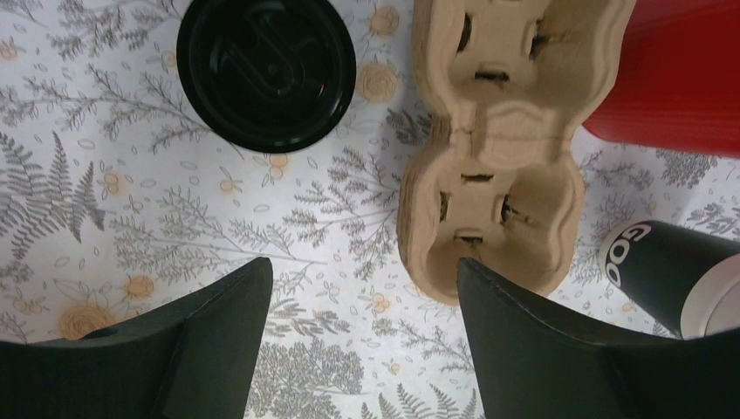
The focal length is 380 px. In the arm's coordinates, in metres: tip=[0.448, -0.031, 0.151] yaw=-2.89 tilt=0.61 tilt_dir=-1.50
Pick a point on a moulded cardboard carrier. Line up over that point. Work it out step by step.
Moulded cardboard carrier: at (502, 148)
Going straight down, the gripper lands at: (345, 188)
Error right in the image ≈ 0.082 m
Error up in the image ≈ 0.037 m
Image right, in the arm's axes = (cos(yaw), sin(yaw)) = (cos(-2.89), sin(-2.89)) = (-0.969, -0.249)
Image up, in the arm's axes = (-sin(yaw), cos(yaw)) = (0.249, -0.969)
Move = error right × image right + error up × image up = 0.082 × (-0.969, -0.249) + 0.037 × (0.249, -0.969) = (-0.070, -0.056) m
Goal = tip + move = (0.448, -0.031) + (-0.070, -0.056) = (0.378, -0.087) m
Distance to move = √((-0.070)² + (-0.056)²) = 0.090 m
Lined up before the move (within 0.02 m)? 0.090 ≥ 0.02, so no
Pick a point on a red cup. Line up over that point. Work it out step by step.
Red cup: at (681, 78)
Going straight down, the gripper lands at: (345, 188)
Error right in the image ≈ 0.167 m
Error up in the image ≈ 0.074 m
Image right, in the arm's axes = (cos(yaw), sin(yaw)) = (cos(-2.89), sin(-2.89)) = (-0.969, -0.249)
Image up, in the arm's axes = (-sin(yaw), cos(yaw)) = (0.249, -0.969)
Move = error right × image right + error up × image up = 0.167 × (-0.969, -0.249) + 0.074 × (0.249, -0.969) = (-0.143, -0.113) m
Goal = tip + move = (0.448, -0.031) + (-0.143, -0.113) = (0.305, -0.144) m
Distance to move = √((-0.143)² + (-0.113)²) = 0.182 m
Lined up before the move (within 0.02 m)? 0.182 ≥ 0.02, so no
